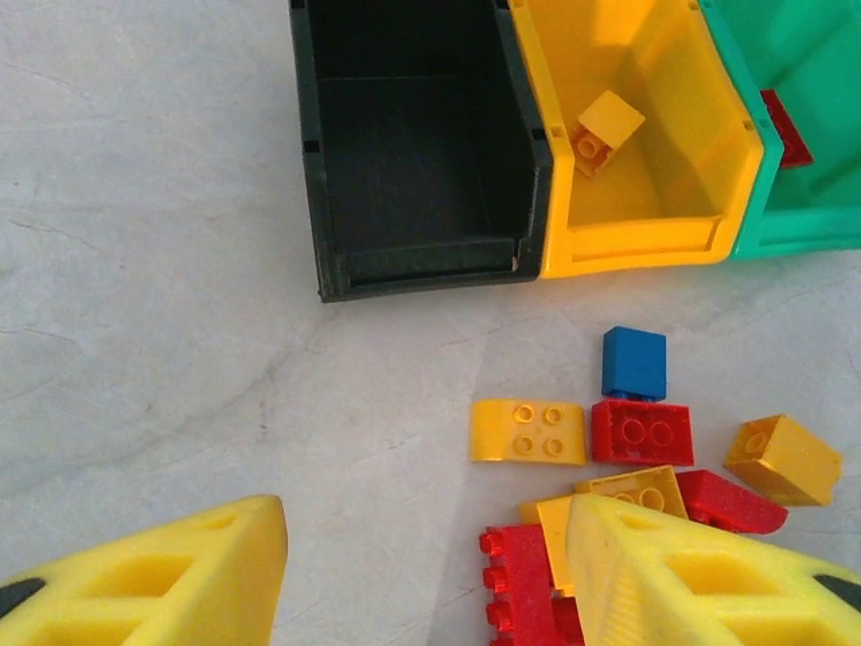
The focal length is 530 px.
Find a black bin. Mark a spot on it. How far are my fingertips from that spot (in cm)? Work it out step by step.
Where the fingertips would meet: pixel (427, 524), depth ≈ 9.3 cm
Black bin: pixel (425, 151), depth ≈ 34.1 cm
Forward = object depth - fingertip depth = 34.1 - 9.3 = 24.8 cm
Right of the fingertips ≈ 0.1 cm
Down from the fingertips ≈ -14.7 cm
Straight-line distance = √(forward² + right² + down²) = √(24.8² + 0.1² + (-14.7)²) = 28.8 cm
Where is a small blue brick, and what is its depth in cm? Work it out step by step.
Position in the image: (635, 353)
Edges: (634, 398), (636, 330)
Apparent size = √((636 - 634)² + (398 - 330)²) = 68 px
Actual size ≈ 4.0 cm
Distance = focal length × actual size / apparent size = 530 × 4.0 / 68 = 31.2 cm
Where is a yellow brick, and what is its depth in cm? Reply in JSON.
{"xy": [782, 460], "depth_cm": 27.4}
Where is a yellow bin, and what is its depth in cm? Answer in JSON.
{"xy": [665, 202], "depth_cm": 34.5}
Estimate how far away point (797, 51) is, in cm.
37.3
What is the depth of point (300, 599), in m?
0.250
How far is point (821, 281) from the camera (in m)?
0.356
